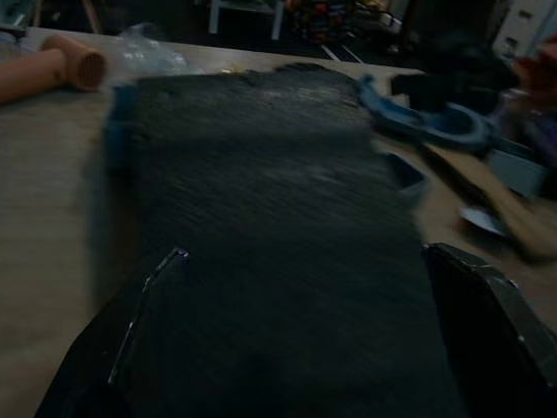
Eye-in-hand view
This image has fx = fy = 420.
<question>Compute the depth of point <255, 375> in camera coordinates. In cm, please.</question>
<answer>15.8</answer>
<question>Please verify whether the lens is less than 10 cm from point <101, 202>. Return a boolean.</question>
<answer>false</answer>
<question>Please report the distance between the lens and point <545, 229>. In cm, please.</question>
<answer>33.3</answer>
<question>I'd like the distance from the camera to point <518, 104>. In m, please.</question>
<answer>0.445</answer>
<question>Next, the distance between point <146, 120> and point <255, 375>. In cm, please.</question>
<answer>16.5</answer>
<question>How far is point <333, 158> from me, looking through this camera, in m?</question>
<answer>0.241</answer>
